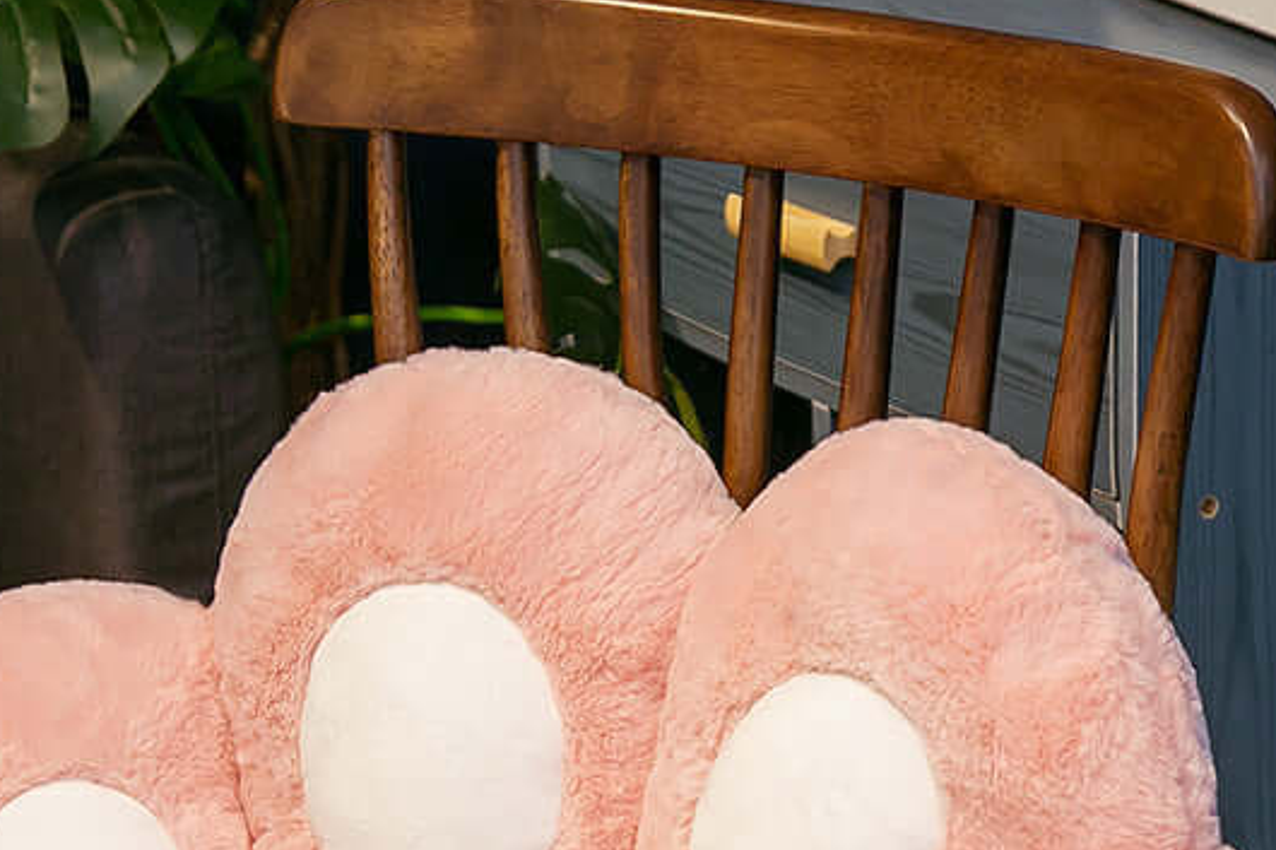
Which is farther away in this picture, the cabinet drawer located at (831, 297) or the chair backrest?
The cabinet drawer.

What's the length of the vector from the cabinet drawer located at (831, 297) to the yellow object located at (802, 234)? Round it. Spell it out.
Five centimetres.

